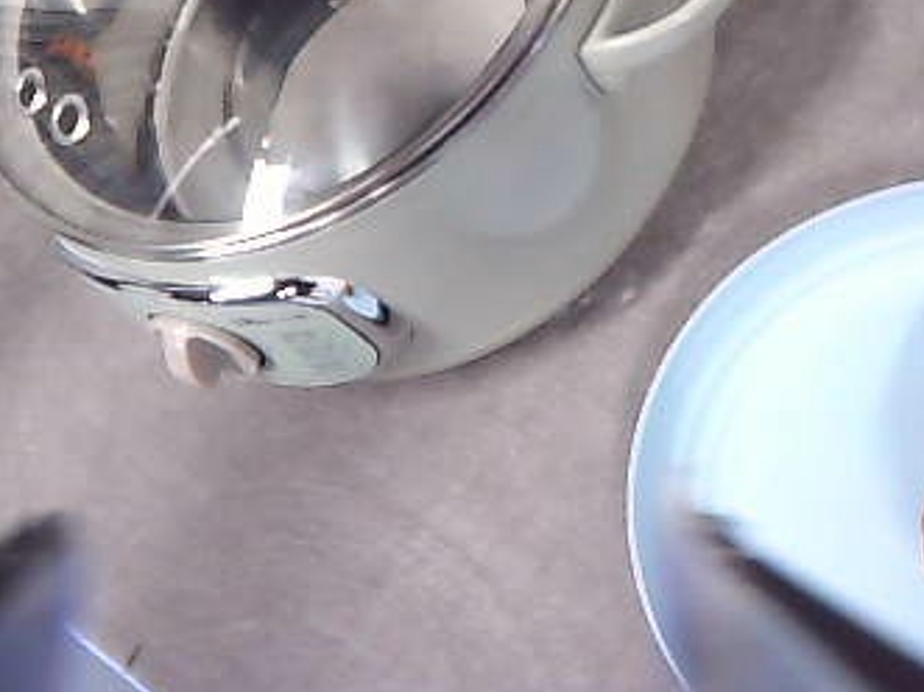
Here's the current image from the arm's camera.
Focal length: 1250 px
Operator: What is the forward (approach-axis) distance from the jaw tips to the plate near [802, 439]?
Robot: About 23.9 cm, forward only.
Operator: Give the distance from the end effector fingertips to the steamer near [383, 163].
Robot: 21.9 cm.
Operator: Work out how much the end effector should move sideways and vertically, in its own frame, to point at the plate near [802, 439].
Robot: It's 13.5 cm to the right and 11.5 cm down.
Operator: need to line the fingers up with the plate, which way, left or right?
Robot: That's right.
